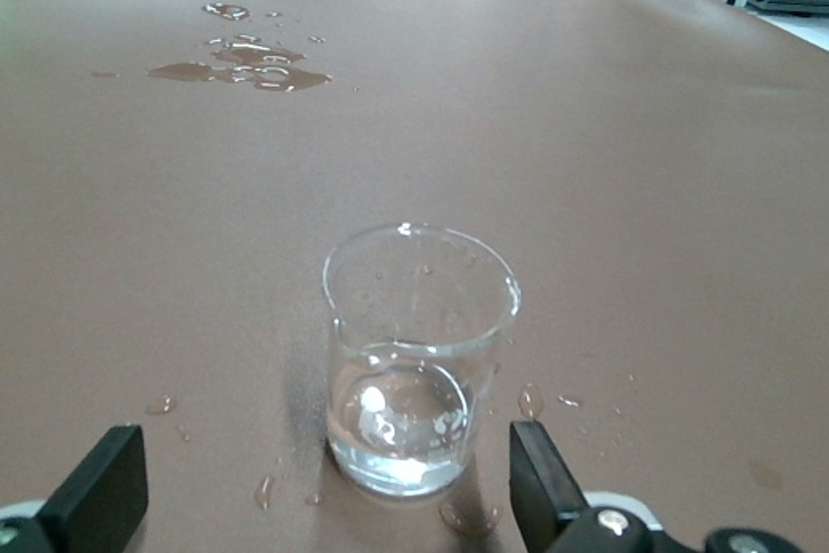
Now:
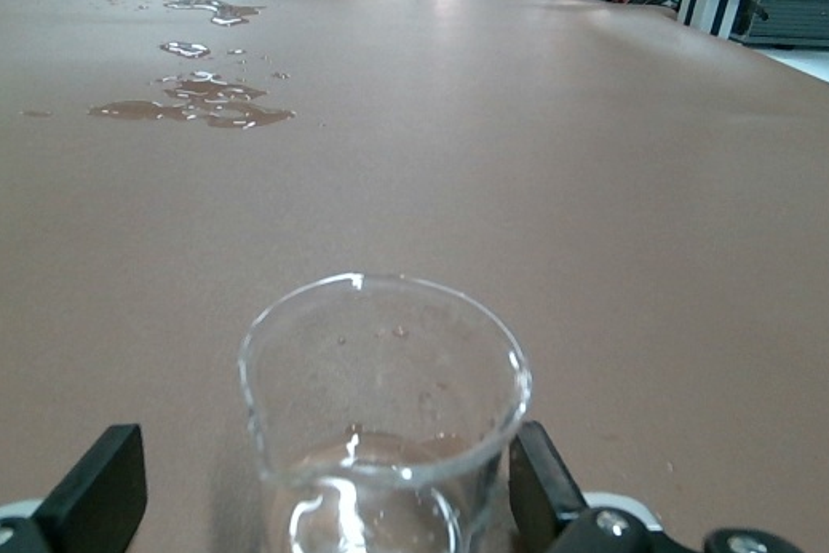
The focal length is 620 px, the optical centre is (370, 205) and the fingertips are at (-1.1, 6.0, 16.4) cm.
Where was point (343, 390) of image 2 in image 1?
[380, 313]
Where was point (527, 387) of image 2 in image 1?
[517, 298]
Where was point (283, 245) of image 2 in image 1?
[325, 200]
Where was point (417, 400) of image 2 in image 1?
[438, 321]
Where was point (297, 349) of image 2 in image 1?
[343, 283]
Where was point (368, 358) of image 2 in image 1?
[399, 291]
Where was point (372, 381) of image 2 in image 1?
[403, 307]
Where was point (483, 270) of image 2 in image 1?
[496, 227]
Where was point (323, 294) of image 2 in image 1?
[365, 239]
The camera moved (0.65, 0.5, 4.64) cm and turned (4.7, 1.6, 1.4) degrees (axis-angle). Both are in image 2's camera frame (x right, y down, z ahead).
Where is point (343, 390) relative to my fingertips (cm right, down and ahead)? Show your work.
In image 1: (380, 313)
Lens distortion: small
With the camera's turn undone = (380, 313) rotated by (-4.7, -1.6, -1.4) degrees = (366, 366)
Disparity in y = 366 - 390 = -24 px
Pixels from centre = 366 - 205 = 161 px
Depth = (focal length * move down - pixels from centre * move ahead) / disparity = (620 * 0.5 - 161 * 4.64) / (-24) = (310 - 747.04) / (-24) = -437.04 / (-24) = 18.2 cm
Right of the camera = (x - centre x) * depth / focal length = (343 - 370) * 18.2 / 620 = -0.8 cm
Down from the camera = (y - centre y) * depth / focal length = (390 - 205) * 18.2 / 620 = 5.4 cm
Offset = (right, down, depth) - fingertips = (-0.8, 5.4, 18.2) - (-1.1, 6.0, 16.4) = (0.3, -0.6, 1.8) cm
If I closed now, would that point be between the fingertips? no
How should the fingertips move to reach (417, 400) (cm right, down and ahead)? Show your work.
In image 1: (438, 321)
Lens distortion: small
With the camera's turn undone = (438, 321) rotated by (-4.7, -1.6, -1.4) degrees = (425, 373)
Disparity in y = 373 - 400 = -27 px
Pixels from centre = 373 - 205 = 168 px
Depth = (focal length * move down - pixels from centre * move ahead) / disparity = (620 * 0.5 - 168 * 4.64) / (-27) = (310 - 779.52) / (-27) = -469.52 / (-27) = 17.4 cm
Right of the camera = (x - centre x) * depth / focal length = (417 - 370) * 17.4 / 620 = 1.3 cm
Down from the camera = (y - centre y) * depth / focal length = (400 - 205) * 17.4 / 620 = 5.5 cm
Offset = (right, down, depth) - fingertips = (1.3, 5.5, 17.4) - (-1.1, 6.0, 16.4) = (2.4, -0.5, 1.0) cm
If I closed now, would that point be between the fingertips? maybe
